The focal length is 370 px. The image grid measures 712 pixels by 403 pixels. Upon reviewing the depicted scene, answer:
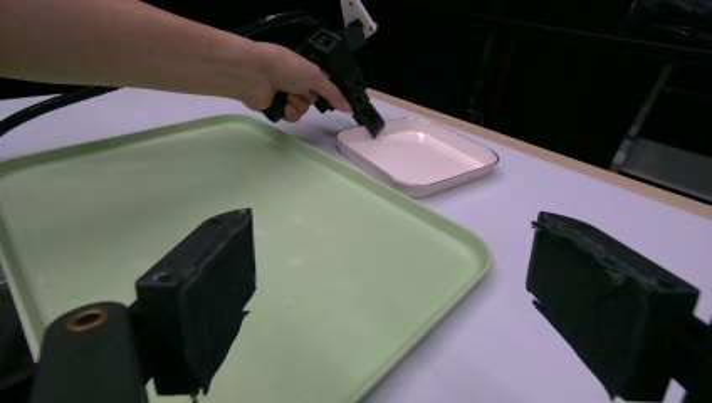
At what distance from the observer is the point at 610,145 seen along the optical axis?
1.477m

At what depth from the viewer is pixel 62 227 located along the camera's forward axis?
281mm

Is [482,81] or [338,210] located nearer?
[338,210]

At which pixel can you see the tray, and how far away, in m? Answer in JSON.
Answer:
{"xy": [276, 252], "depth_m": 0.273}

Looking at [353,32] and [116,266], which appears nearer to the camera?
[116,266]

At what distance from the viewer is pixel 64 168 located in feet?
1.149

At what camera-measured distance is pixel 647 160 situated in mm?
1432

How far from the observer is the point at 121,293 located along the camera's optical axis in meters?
0.231

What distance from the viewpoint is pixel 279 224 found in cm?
30.2

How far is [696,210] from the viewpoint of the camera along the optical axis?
0.414 metres

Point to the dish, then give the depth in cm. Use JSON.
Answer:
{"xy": [417, 157], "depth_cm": 44.1}

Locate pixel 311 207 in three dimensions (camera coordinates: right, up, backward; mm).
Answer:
(-39, -6, -327)

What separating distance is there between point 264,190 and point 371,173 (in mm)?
115

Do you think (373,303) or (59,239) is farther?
(59,239)

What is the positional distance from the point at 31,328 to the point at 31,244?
100 mm

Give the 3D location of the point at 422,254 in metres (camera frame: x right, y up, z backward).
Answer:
(0.052, -0.042, -0.285)

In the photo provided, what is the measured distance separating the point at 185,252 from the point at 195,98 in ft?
1.821

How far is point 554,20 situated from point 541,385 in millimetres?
1241

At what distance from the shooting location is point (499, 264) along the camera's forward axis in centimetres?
28.8
